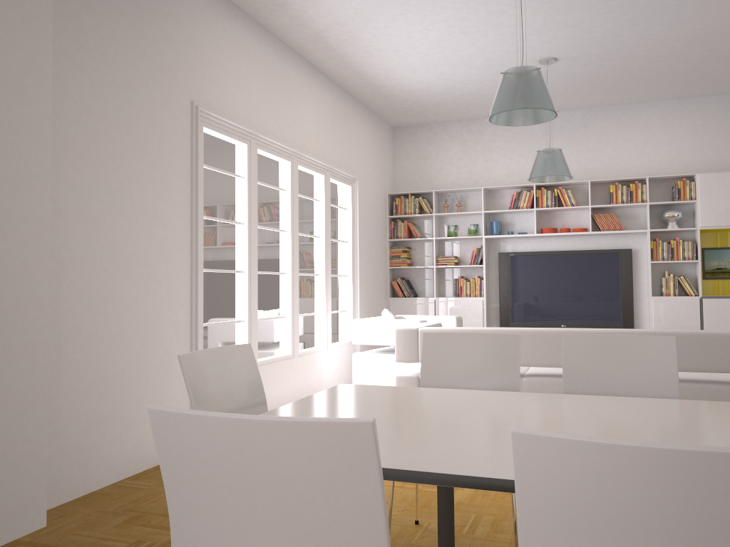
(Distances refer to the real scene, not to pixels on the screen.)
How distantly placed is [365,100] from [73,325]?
522 centimetres

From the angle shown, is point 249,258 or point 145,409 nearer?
point 145,409

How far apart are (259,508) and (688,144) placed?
818 centimetres

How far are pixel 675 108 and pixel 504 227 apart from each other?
257 cm

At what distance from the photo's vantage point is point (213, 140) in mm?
4943

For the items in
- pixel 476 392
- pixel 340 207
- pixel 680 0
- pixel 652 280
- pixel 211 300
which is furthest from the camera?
pixel 652 280

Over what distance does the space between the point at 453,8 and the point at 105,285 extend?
359 centimetres

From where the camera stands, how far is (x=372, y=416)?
2107mm

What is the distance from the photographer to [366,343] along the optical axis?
6.32 m

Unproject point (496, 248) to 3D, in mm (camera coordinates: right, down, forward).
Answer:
(1787, -164, 8588)

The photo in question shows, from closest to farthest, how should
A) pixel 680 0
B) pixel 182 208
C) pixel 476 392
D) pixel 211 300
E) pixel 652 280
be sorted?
pixel 476 392 < pixel 182 208 < pixel 211 300 < pixel 680 0 < pixel 652 280

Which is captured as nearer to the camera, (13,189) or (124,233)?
(13,189)

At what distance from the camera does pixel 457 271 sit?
876cm

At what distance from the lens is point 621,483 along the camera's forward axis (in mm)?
924

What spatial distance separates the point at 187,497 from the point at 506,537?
209cm

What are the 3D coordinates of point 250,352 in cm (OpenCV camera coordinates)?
(-47, 38, 259)

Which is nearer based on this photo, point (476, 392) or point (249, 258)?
point (476, 392)

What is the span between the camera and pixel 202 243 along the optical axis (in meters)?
4.70

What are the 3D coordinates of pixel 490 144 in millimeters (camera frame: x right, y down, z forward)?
(1743, -1599, 8756)

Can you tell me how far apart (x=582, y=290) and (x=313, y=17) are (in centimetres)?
487

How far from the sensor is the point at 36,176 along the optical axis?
10.1 ft

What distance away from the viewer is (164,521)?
3.14 m

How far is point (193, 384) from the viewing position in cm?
219
